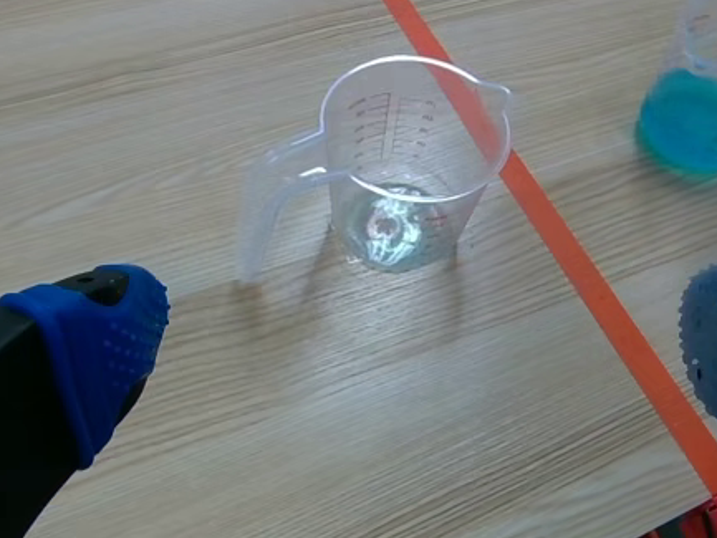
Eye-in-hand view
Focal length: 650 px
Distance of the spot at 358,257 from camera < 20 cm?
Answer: no
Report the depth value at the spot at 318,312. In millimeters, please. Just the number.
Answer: 364
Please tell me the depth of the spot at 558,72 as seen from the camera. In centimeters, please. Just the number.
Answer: 47.3
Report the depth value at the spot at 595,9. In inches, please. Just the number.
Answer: 20.2
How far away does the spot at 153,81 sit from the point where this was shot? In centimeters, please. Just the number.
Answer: 45.1
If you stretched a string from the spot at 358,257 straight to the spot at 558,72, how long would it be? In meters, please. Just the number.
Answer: 0.222
